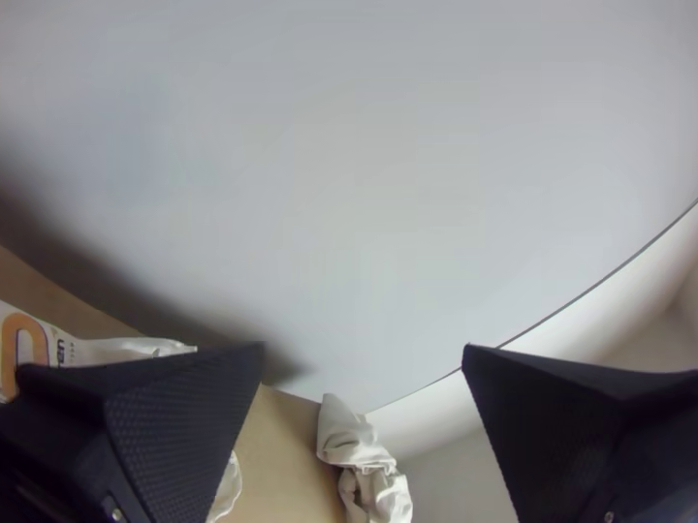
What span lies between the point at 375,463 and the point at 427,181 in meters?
0.423

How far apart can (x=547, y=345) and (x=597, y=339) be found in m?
0.377

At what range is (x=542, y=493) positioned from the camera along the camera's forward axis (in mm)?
55

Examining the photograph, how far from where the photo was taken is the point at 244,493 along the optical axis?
32.1 cm

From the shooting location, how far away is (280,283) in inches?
20.02

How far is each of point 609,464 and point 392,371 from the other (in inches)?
31.12

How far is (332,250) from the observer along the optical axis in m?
0.480

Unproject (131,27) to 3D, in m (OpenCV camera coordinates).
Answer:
(-0.220, -0.234, 0.218)

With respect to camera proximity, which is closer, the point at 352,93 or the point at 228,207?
the point at 352,93

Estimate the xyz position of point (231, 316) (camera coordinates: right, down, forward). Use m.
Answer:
(-0.201, 0.092, 0.540)

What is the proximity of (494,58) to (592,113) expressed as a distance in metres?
0.208

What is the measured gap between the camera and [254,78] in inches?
11.65

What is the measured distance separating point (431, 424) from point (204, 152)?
4.277ft

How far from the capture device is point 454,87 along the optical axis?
33.5 centimetres

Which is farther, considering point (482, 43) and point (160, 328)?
point (160, 328)

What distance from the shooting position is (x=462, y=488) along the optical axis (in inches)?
55.56

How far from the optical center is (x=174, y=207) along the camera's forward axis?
378 millimetres

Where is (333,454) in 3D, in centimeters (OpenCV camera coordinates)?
(-2.6, 28.4, 43.3)

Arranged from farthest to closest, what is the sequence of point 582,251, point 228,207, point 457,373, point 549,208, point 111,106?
point 457,373 → point 582,251 → point 549,208 → point 228,207 → point 111,106

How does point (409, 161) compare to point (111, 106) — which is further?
point (409, 161)

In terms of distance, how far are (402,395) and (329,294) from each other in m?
0.543

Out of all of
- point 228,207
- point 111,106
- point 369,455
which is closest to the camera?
point 111,106

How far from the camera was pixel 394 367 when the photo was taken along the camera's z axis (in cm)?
77.7
